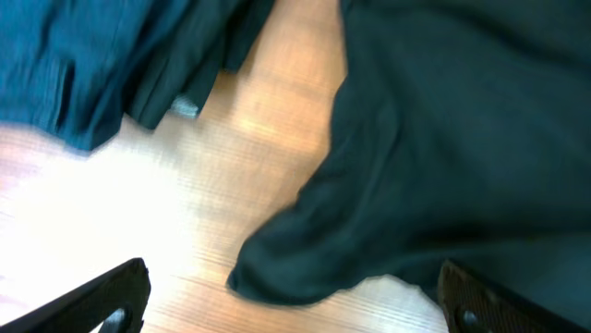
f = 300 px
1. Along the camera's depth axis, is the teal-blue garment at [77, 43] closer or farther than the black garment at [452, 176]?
closer
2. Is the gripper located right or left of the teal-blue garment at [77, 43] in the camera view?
right
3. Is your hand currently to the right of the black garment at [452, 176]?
no
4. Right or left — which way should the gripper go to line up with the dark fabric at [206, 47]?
left
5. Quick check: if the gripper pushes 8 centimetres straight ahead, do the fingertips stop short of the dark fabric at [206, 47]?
yes
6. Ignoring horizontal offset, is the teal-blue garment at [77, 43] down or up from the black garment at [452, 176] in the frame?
up
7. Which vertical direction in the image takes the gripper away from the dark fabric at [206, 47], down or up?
down
